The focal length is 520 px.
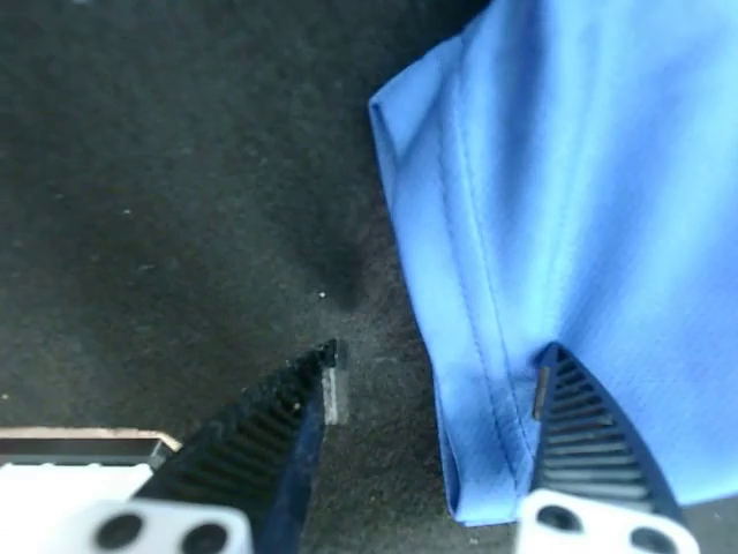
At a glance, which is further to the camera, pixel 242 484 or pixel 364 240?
pixel 364 240

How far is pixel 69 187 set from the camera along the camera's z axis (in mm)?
122

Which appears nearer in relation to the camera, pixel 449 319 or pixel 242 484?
pixel 242 484

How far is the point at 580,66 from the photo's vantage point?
0.11m

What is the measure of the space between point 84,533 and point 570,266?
0.11 m

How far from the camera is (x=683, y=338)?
0.13 meters

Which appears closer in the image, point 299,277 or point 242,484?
point 242,484

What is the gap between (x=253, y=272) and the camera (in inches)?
5.14

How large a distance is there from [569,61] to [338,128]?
51mm

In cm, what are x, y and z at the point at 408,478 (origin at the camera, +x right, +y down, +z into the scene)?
(0.8, 6.4, 16.5)

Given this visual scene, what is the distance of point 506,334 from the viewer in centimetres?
13.3

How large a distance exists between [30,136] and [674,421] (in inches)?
6.70

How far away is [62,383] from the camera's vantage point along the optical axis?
0.499ft

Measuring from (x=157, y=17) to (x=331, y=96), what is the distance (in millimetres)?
37

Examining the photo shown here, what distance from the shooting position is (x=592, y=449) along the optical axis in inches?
3.69

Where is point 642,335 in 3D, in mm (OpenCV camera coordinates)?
(64, 14, 128)

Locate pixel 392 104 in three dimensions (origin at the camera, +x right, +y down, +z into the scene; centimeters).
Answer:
(0.2, -3.8, 11.4)

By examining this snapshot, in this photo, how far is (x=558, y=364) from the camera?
4.72 inches

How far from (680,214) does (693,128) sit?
1.9cm

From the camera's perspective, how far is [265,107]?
0.366 feet

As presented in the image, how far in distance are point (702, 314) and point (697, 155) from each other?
39mm
